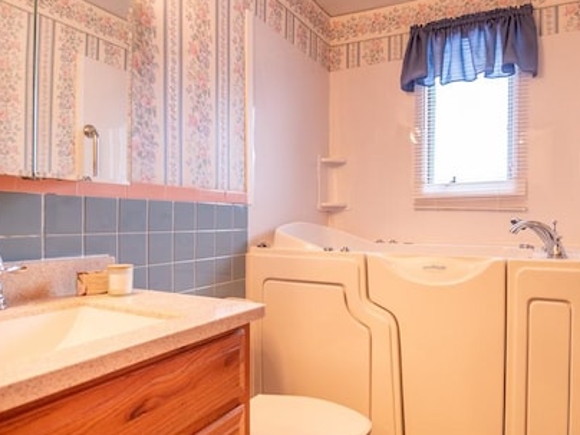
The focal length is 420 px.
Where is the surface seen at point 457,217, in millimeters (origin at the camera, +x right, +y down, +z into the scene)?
(1053, 1, 2529)

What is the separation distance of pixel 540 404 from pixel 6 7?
2.03 meters

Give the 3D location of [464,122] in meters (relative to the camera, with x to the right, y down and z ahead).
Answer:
(1.09, -0.59, 2.53)

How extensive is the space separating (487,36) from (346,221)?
1.42m

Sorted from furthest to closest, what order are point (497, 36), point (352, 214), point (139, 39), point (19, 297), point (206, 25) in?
point (352, 214)
point (497, 36)
point (206, 25)
point (139, 39)
point (19, 297)

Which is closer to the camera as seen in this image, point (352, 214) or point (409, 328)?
point (409, 328)

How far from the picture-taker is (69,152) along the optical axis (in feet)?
4.22

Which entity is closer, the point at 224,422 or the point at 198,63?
the point at 224,422

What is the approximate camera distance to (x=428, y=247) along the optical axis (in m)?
2.51

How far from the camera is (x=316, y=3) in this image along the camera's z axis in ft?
8.78

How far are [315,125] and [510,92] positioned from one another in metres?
1.20

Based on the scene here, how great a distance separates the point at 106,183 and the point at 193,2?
0.88m

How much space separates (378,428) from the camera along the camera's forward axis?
65.6 inches

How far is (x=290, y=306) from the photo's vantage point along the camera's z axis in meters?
1.88

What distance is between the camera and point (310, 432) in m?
1.30

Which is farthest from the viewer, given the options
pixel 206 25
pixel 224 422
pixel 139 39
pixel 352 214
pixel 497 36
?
pixel 352 214

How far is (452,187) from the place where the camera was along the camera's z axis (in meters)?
2.55

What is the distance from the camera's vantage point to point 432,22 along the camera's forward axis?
2.55 meters

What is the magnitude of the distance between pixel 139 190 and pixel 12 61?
19.9 inches

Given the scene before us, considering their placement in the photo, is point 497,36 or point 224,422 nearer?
point 224,422

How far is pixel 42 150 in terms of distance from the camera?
121 cm

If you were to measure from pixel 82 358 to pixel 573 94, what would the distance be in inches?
104

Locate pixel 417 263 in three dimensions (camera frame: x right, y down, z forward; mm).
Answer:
(520, 188, 1651)
